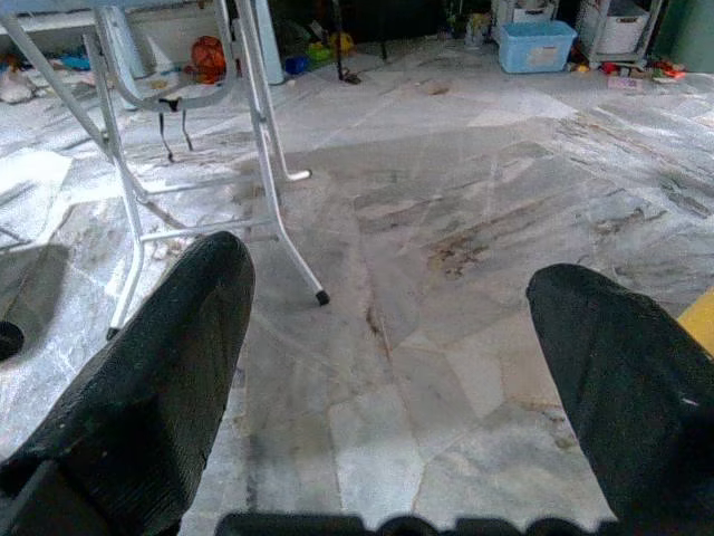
How much more depth does pixel (67, 227) have than pixel (79, 325)?
=> I'd say 29.1 cm.
Which sits further from the lens, pixel (29, 393) or pixel (75, 195)?
=> The more distant is pixel (75, 195).
What's the camera's distance to pixel (367, 484)?
=> 78.2 cm, roughly.
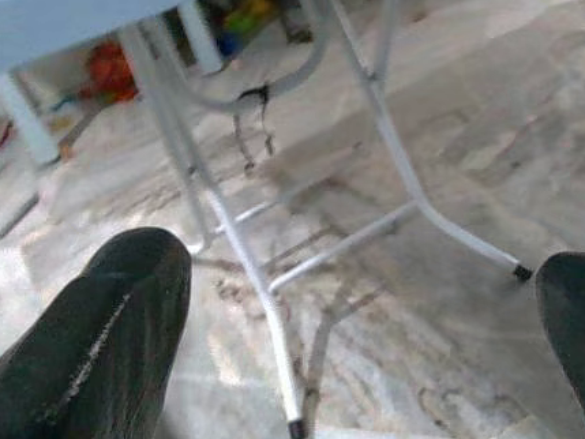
How much more depth does pixel (312, 356) have than pixel (56, 314)?
=> I'd say 90.4 cm.
Which sits further from the lens, pixel (59, 255) or pixel (287, 291)?
=> The more distant is pixel (59, 255).
What's the camera's distance to pixel (501, 331)?
=> 90.4 cm, roughly.
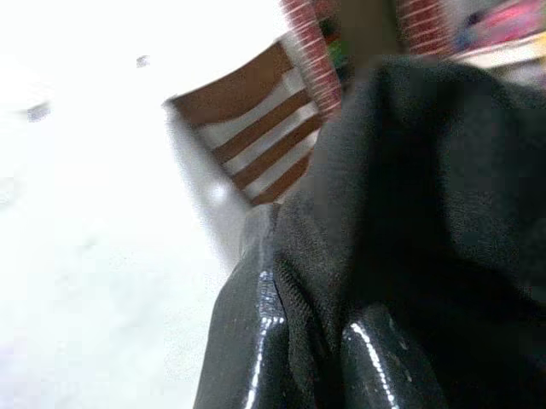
How much more depth does pixel (241, 199) have than pixel (368, 152)?
=> I'd say 89.0 cm.
What's the camera's distance to pixel (375, 308)?
=> 6.1 cm, roughly.
